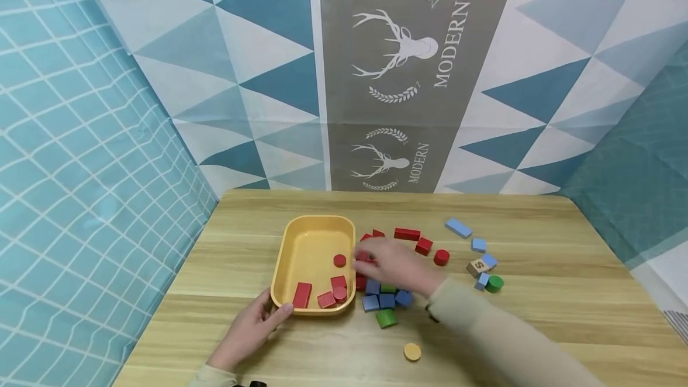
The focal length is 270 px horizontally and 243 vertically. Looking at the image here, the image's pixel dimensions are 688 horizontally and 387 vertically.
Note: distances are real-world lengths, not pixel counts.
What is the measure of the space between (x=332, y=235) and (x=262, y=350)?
0.28 metres

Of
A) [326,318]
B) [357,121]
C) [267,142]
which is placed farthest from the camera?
[267,142]

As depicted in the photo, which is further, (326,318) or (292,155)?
(292,155)

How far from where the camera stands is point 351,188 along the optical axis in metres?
0.80

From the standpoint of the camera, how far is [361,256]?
486 mm

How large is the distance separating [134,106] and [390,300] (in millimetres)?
655

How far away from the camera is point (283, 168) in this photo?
0.74m

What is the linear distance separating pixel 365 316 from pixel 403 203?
0.35m

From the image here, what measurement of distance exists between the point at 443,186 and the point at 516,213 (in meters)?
0.21

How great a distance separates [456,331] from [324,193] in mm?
510

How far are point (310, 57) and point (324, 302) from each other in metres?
0.53

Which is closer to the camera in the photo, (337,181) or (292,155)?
(292,155)

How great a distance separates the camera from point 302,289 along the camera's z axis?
575 mm

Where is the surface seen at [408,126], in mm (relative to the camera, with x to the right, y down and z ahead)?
(148, -171, 619)

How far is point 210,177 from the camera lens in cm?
77.2

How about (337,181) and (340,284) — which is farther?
(337,181)

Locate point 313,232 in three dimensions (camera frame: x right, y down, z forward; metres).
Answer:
(-0.073, 0.103, 0.653)

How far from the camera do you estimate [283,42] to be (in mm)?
493

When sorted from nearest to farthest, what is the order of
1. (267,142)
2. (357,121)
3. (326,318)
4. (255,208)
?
1. (326,318)
2. (357,121)
3. (267,142)
4. (255,208)

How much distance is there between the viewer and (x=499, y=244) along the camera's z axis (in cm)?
65.1

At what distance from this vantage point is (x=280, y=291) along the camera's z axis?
0.57 metres

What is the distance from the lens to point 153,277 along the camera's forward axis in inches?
22.73

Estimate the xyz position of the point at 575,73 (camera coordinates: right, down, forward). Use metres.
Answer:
(0.432, -0.249, 0.503)
